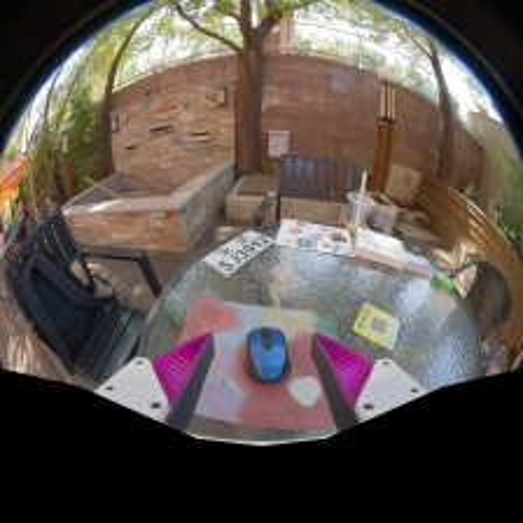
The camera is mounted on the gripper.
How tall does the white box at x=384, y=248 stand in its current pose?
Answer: roughly 31 mm
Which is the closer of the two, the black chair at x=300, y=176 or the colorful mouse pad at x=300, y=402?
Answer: the colorful mouse pad
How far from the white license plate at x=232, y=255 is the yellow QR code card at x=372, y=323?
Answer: roughly 337 mm
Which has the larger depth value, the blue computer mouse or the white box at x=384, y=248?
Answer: the white box
